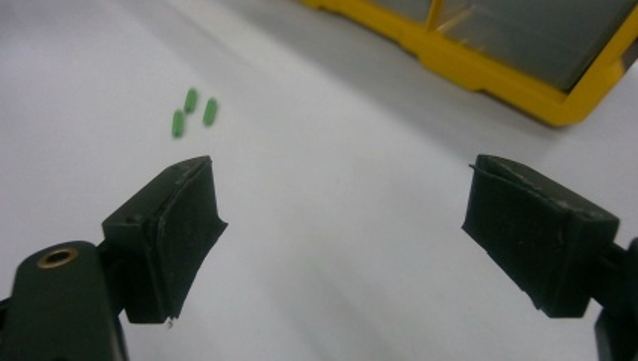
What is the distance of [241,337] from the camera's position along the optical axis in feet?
0.502

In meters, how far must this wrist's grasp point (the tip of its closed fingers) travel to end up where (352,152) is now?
0.116

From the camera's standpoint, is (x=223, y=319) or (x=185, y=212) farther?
(x=223, y=319)

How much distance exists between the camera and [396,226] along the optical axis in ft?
0.622

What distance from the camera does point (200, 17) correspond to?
1.126 feet

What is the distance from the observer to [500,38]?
24.3cm

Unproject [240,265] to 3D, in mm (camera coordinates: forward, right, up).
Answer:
(175, -42, -46)

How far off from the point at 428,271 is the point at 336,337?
59 millimetres

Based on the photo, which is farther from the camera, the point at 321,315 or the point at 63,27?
the point at 63,27

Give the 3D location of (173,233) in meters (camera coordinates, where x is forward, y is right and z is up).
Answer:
(0.075, -0.033, -0.012)

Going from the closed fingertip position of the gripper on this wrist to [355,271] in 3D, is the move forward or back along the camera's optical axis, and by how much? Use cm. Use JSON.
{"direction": "forward", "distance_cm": 6.1}

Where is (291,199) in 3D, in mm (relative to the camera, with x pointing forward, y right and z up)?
(201, -17, -12)

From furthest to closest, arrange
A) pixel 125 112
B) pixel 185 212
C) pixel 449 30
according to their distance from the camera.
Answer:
pixel 449 30, pixel 125 112, pixel 185 212

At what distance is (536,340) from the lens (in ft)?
0.497

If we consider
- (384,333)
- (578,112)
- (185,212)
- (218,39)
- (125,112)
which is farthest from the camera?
(218,39)

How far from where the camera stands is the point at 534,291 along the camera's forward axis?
0.075 metres

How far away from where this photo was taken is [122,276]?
6.8cm

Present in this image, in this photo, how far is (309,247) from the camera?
181 millimetres

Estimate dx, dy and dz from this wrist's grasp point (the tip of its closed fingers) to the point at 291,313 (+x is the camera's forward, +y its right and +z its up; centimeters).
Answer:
(4.8, -2.2, -5.9)

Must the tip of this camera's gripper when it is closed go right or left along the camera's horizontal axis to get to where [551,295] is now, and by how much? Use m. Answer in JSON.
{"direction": "right", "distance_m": 0.041}

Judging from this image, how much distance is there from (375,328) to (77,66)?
320 mm

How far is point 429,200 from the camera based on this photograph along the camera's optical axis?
0.658 feet

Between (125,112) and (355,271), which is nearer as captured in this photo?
(355,271)

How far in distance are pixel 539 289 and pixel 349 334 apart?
0.101 metres

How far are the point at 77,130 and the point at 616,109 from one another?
40.8cm

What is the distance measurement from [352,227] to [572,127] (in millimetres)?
189

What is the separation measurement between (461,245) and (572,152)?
12.0 centimetres
